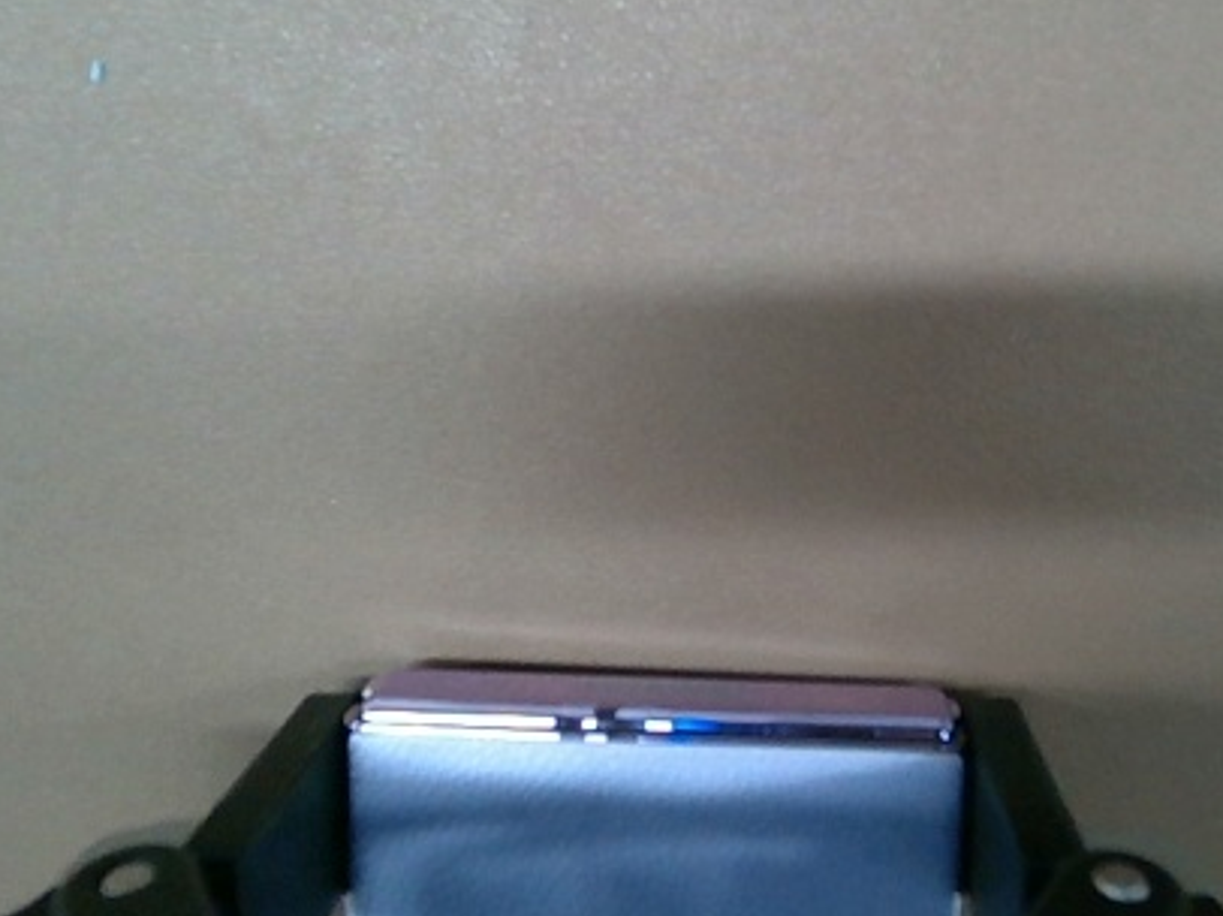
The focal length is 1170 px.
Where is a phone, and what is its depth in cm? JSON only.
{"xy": [603, 854], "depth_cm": 13.4}
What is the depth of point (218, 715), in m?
0.15
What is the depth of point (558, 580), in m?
0.15
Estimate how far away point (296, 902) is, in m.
0.13
